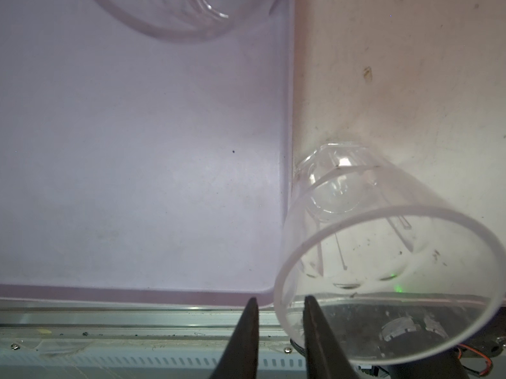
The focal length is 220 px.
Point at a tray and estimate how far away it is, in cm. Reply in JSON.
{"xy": [137, 136], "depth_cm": 15.2}
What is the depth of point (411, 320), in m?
0.195
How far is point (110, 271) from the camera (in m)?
0.213
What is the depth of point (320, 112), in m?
0.140
